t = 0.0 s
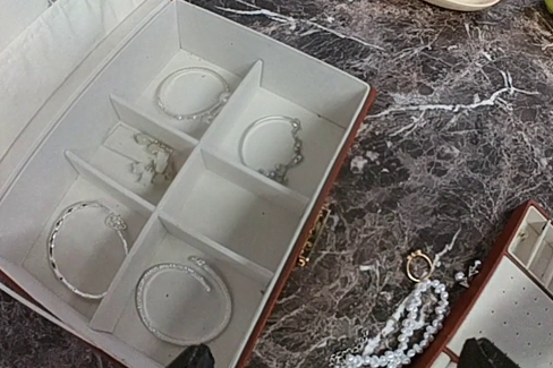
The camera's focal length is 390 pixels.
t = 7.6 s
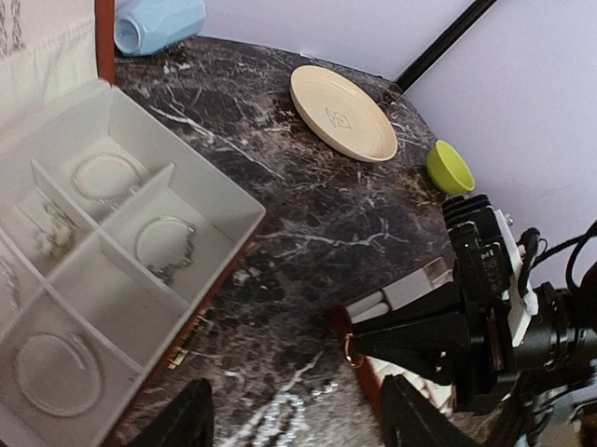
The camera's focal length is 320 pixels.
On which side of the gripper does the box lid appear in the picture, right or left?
left
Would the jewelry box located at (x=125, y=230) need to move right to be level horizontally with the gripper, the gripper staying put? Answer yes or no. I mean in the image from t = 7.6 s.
yes
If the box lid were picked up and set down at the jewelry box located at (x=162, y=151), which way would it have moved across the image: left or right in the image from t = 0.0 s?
right
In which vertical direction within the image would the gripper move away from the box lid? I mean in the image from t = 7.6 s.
down
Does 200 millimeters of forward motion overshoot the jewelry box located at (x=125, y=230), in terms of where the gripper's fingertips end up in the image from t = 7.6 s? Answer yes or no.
yes
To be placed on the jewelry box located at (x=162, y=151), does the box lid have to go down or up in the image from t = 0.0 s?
down
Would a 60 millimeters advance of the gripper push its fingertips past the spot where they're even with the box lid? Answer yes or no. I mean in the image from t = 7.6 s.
no
